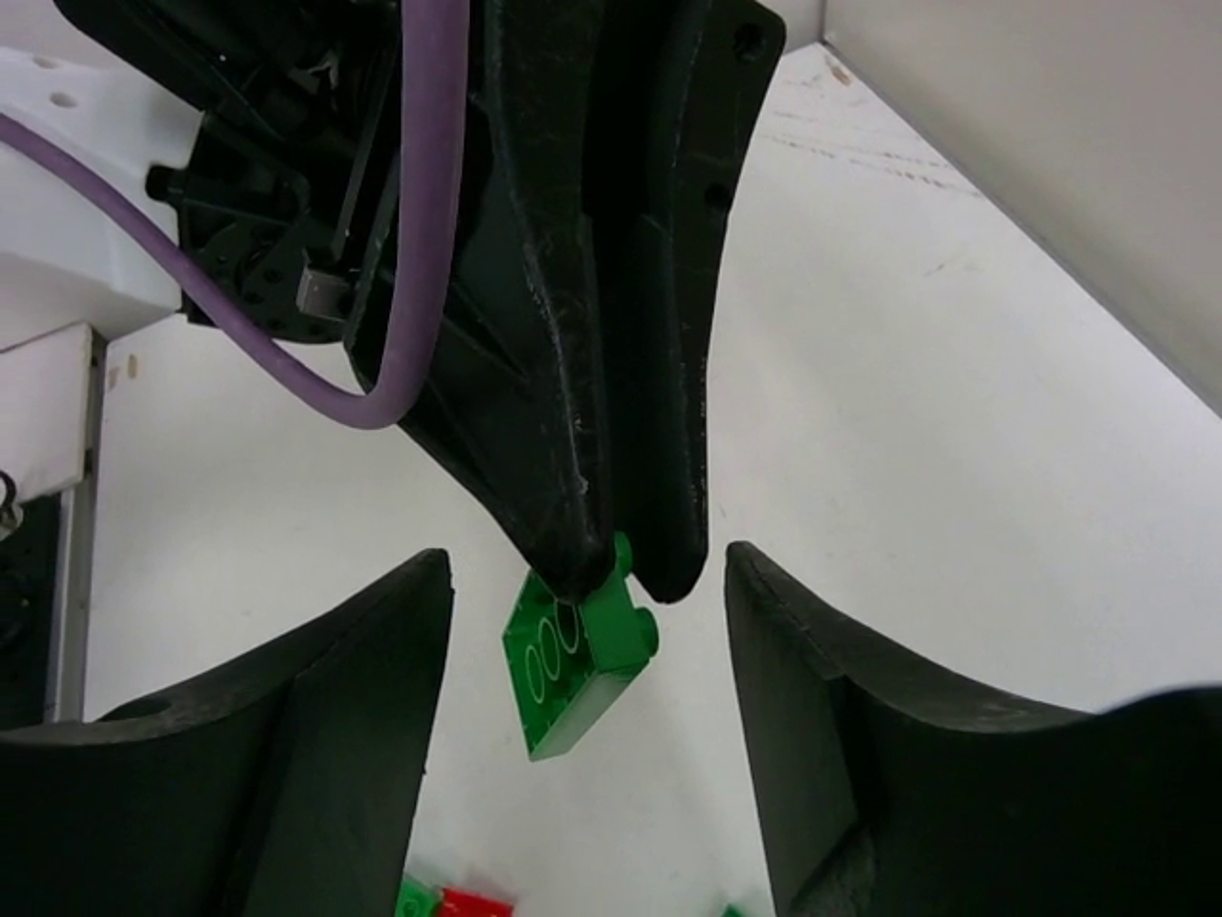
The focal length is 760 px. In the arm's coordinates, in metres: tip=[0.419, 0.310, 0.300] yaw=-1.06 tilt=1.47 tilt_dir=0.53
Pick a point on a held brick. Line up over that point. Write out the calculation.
Held brick: pixel (573, 669)
Going straight down, the gripper lands at: (588, 561)
Error right in the image ≈ -0.004 m
Error up in the image ≈ -0.021 m
Image right, in the arm's axes = (cos(yaw), sin(yaw)) = (cos(-1.06), sin(-1.06)) = (0.489, -0.872)
Image up, in the arm's axes = (-sin(yaw), cos(yaw)) = (0.872, 0.489)
Move = error right × image right + error up × image up = -0.004 × (0.489, -0.872) + (-0.021) × (0.872, 0.489) = (-0.020, -0.007) m
Goal = tip + move = (0.419, 0.310) + (-0.020, -0.007) = (0.399, 0.303) m
Distance to move = √((-0.020)² + (-0.007)²) = 0.021 m
Already lined up (within 0.02 m)? 0.021 ≥ 0.02, so no
